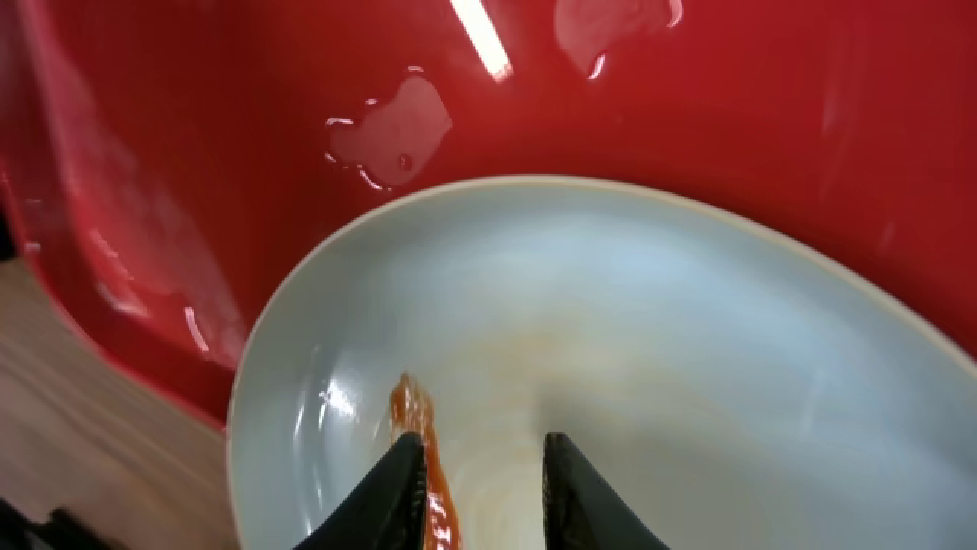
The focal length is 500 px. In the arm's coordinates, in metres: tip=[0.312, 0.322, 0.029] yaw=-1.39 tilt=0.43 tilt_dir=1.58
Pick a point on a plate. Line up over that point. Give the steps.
Plate: at (599, 312)
Going straight down, the gripper lands at: (536, 375)
Gap right in the picture ≈ 0.014 m
Gap up in the picture ≈ 0.019 m
Picture right, in the arm's axes = (cos(yaw), sin(yaw)) = (cos(-1.39), sin(-1.39)) = (0.180, -0.984)
Picture up, in the arm's axes = (-sin(yaw), cos(yaw)) = (0.984, 0.180)
Move = gap right × picture right + gap up × picture up = 0.014 × (0.180, -0.984) + 0.019 × (0.984, 0.180) = (0.021, -0.010) m
New position = tip + move = (0.312, 0.322) + (0.021, -0.010) = (0.333, 0.312) m
Length of the move = √(0.021² + (-0.010)²) = 0.023 m
Already lined up (within 0.02 m)? 0.023 ≥ 0.02, so no
